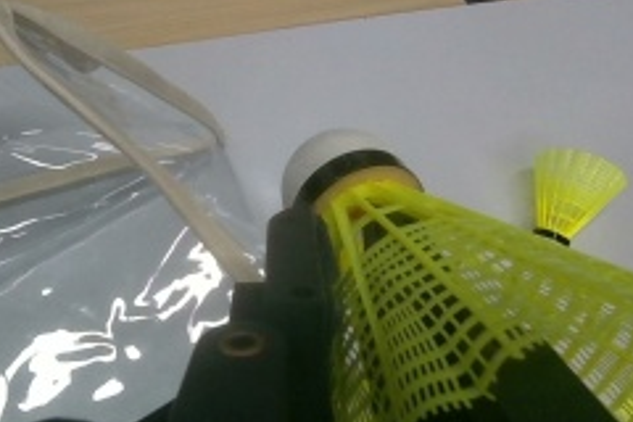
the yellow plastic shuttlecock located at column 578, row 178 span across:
0.056 m
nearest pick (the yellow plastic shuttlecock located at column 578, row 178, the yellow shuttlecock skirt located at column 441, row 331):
The yellow shuttlecock skirt
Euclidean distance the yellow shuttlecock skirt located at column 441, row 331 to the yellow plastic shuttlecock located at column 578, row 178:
0.372 m
